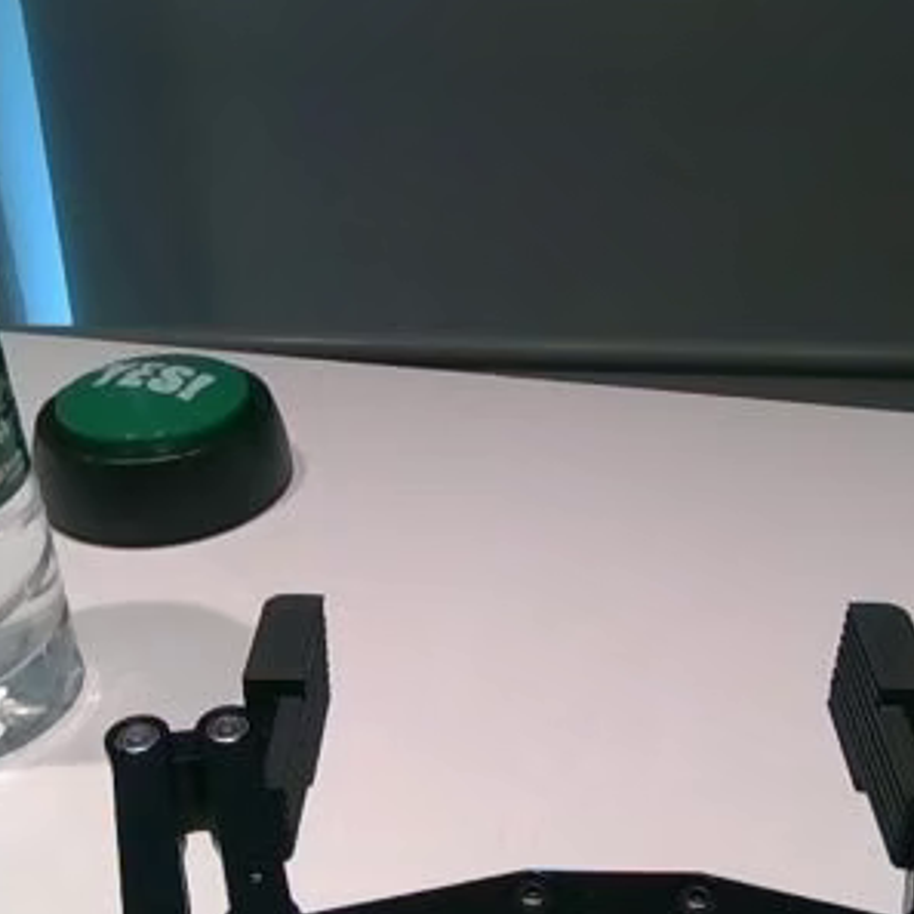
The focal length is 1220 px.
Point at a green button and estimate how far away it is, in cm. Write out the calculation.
Location: (170, 401)
Edge pixels: (56, 403), (244, 403)
Span in the image = 244 - 56 = 188 px
Physical span ≈ 5.9 cm
Distance from the camera = focal length * physical span / span in the image = 1220 * 5.9 / 188 = 38.3 cm
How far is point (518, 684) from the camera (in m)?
0.315
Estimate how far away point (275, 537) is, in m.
0.377
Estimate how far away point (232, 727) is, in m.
0.140
